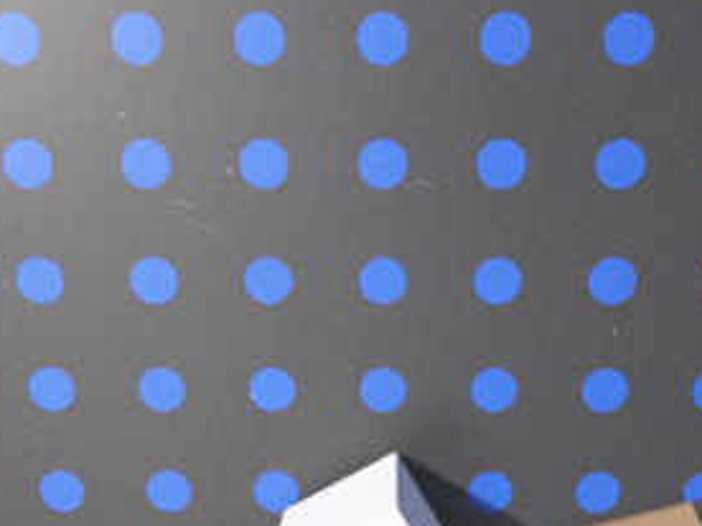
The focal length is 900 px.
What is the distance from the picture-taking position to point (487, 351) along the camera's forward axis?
0.742 feet

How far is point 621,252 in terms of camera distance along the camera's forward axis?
22.0 centimetres

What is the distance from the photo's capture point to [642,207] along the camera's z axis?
21.8 cm

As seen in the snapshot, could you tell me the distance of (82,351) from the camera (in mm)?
231

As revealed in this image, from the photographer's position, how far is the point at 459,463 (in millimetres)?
231
